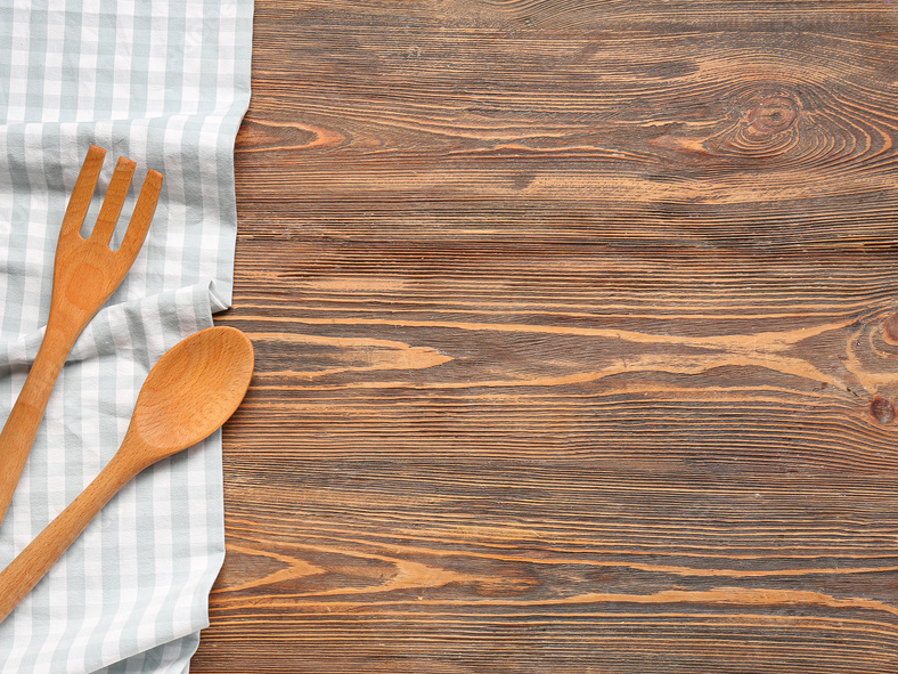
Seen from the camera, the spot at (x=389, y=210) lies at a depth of 59cm.
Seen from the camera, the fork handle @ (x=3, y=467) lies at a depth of 55cm.
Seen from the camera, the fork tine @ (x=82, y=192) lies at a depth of 56cm.
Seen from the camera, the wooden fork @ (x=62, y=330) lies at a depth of 56cm.
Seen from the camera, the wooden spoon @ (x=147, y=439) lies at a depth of 56cm.
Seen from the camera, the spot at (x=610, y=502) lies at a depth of 58cm.
